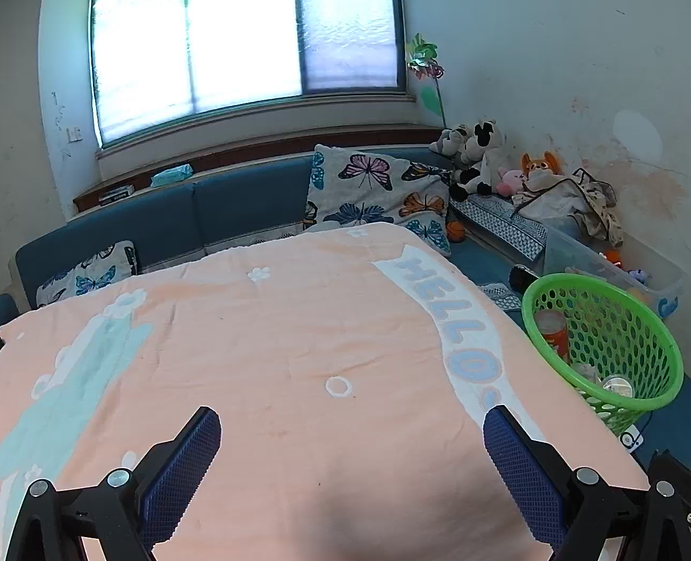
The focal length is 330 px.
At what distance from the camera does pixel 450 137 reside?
52.84 inches

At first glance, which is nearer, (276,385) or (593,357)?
(276,385)

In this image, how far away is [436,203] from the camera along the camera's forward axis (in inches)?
51.23

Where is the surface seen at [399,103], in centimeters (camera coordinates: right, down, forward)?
(34.0, -116.7, 189.4)

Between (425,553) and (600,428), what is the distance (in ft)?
0.69

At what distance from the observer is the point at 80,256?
1098 mm

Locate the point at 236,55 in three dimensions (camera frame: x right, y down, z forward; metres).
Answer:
(-0.658, -1.400, 1.580)

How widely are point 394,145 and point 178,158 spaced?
113.0 centimetres

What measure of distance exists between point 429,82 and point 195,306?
1.58 metres

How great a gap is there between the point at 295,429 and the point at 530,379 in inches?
9.46

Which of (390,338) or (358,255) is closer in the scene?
(390,338)

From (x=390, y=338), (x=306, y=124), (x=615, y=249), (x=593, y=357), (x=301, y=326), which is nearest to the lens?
(x=390, y=338)

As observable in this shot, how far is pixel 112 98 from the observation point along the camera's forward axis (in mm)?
1431

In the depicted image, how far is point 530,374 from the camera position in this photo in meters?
0.29

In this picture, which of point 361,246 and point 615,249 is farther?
point 615,249

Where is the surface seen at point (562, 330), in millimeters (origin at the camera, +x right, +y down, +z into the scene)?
(293, 59, 367)

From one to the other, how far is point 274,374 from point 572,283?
457 mm

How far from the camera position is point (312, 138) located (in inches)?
58.46

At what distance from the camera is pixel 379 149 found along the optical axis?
143.1 cm

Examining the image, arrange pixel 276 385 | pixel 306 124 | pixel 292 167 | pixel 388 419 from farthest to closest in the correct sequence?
pixel 306 124 → pixel 292 167 → pixel 276 385 → pixel 388 419

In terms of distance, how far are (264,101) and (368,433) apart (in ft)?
6.61

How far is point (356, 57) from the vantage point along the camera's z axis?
1.77 metres

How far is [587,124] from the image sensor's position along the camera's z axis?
0.81 metres
